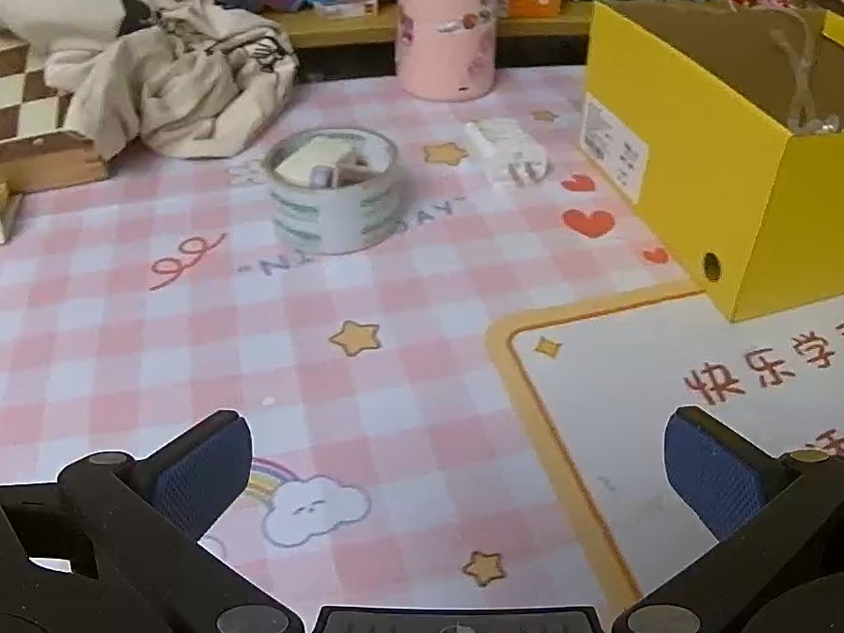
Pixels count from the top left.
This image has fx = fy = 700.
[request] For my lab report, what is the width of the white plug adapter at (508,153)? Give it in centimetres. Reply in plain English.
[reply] The white plug adapter at (508,153) is approximately 4.1cm in width.
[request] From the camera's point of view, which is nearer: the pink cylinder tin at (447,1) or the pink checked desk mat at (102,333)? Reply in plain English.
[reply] Of the pink cylinder tin at (447,1) and the pink checked desk mat at (102,333), the shallower in depth is the pink checked desk mat.
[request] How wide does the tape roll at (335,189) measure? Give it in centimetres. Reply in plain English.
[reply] For the tape roll at (335,189), the width is 8.3cm.
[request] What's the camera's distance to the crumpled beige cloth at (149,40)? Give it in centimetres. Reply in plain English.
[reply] The camera is separated from the crumpled beige cloth at (149,40) by 47.2cm.
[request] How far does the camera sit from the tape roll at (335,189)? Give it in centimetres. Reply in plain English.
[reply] The range from the camera to the tape roll at (335,189) is 39.4cm.
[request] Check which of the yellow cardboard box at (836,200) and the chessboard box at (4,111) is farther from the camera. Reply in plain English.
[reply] Ranking the yellow cardboard box at (836,200) and the chessboard box at (4,111) by depth, the farther comes out as the chessboard box.
